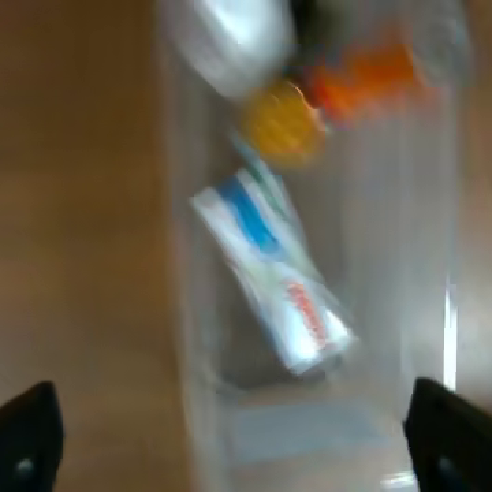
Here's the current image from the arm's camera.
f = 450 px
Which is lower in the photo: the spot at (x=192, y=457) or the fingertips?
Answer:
the spot at (x=192, y=457)
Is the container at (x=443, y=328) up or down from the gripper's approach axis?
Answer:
down
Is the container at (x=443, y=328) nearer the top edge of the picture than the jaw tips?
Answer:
yes
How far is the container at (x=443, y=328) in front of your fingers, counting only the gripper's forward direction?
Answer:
21.0 cm
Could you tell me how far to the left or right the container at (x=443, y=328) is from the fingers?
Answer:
right 15.9 cm
